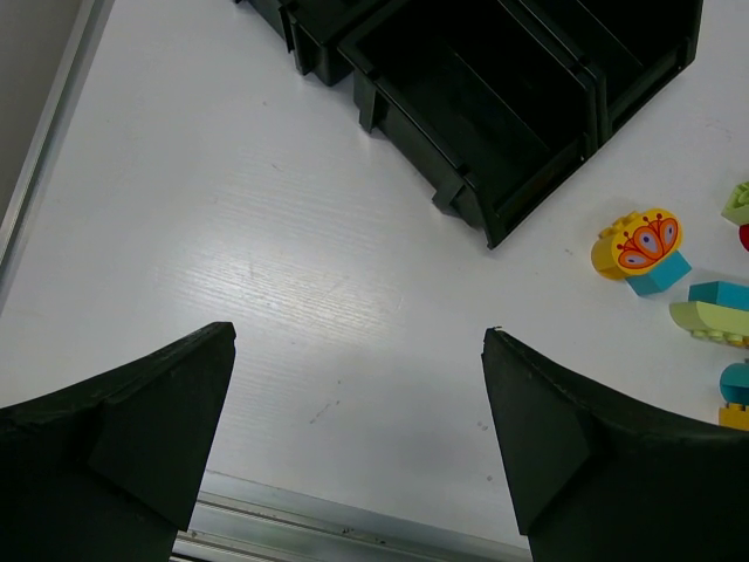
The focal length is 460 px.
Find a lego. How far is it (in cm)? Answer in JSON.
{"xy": [737, 207], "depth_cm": 38.9}
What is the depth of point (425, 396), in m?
0.364
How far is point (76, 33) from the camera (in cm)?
39.7
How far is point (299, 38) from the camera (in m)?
0.334
